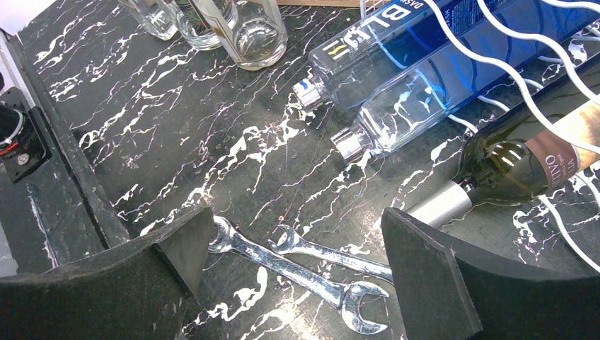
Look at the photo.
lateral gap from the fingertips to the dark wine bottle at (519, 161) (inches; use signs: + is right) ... +7.1
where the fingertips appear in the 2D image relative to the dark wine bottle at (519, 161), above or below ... below
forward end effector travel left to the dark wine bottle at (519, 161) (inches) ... 3.2
